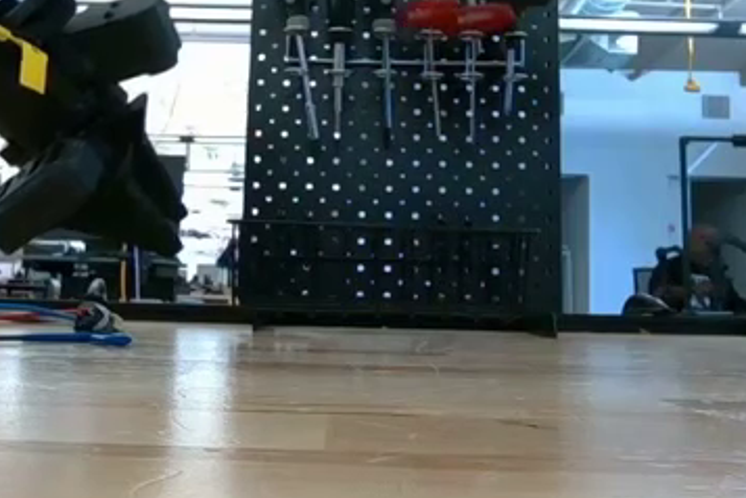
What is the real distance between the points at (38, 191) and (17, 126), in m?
0.071
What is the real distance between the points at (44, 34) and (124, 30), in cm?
4.3
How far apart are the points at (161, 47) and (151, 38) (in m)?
0.007
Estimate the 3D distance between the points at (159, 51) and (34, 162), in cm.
8.4
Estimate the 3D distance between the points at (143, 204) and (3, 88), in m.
0.087
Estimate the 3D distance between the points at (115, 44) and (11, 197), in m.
0.091
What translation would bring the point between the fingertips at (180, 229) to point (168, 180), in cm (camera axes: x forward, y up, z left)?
0.3, 3.0, 0.9
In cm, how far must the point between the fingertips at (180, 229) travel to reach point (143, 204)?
5.2
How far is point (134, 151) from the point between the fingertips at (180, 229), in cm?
5.4
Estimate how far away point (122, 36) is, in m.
0.330
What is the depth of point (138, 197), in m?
0.367
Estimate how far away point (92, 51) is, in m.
0.332
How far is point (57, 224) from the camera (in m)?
0.303
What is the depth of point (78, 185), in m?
0.295
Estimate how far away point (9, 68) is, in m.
0.330
